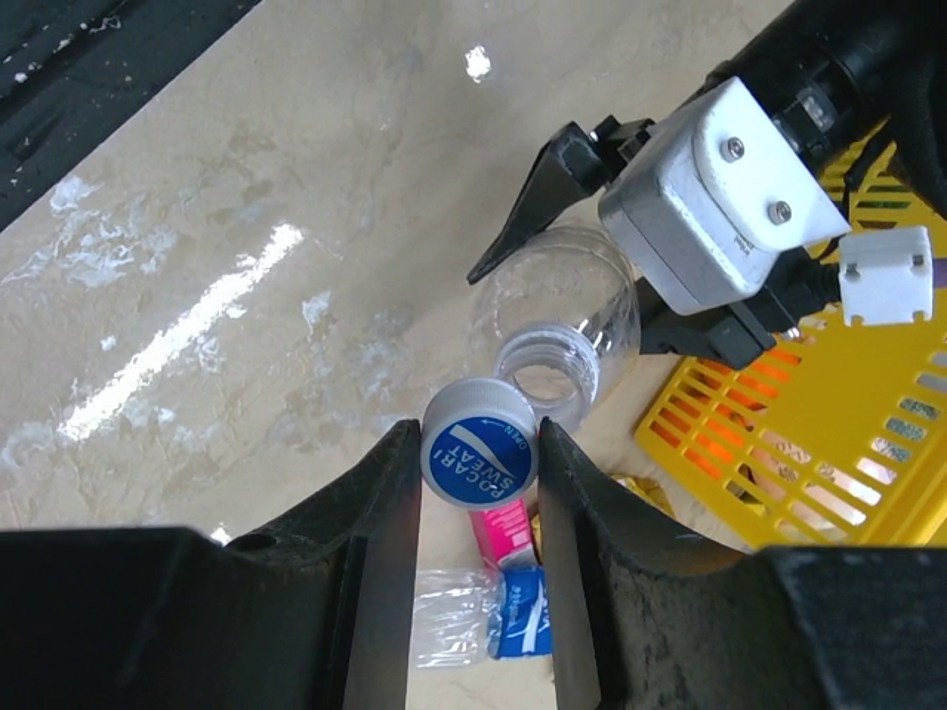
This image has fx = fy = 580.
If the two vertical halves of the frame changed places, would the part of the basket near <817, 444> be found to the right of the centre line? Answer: no
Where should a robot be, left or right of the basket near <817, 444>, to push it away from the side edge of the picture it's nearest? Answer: right
